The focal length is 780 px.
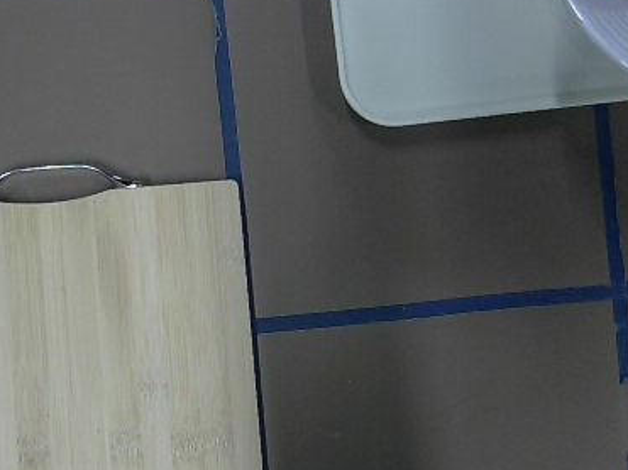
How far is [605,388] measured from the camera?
522mm

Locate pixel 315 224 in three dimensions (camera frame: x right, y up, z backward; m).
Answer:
(0.001, 0.007, -0.510)

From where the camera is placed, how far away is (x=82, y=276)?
48.0 centimetres

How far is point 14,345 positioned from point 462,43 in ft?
1.13

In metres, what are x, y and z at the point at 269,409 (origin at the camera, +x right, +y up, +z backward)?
(-0.028, -0.113, -0.503)

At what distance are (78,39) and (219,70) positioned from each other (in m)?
0.09

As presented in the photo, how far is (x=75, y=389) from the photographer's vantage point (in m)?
0.48

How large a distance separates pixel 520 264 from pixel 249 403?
19.5 centimetres

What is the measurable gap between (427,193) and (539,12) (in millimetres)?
138

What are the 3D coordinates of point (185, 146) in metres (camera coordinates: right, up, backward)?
(-0.083, 0.057, -0.502)

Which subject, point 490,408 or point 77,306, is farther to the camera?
point 490,408

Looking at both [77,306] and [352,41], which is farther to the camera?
[352,41]

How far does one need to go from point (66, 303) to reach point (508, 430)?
29.2 centimetres

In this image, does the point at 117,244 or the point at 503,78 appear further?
the point at 503,78

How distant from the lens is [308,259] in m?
0.51

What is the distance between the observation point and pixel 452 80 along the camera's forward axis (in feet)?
1.71

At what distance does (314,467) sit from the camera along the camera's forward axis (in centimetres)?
50.4

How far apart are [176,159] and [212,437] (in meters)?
0.18

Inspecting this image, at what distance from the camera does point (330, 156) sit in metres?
0.51

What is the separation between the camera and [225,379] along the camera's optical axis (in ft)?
1.61

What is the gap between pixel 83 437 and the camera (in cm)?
47.6
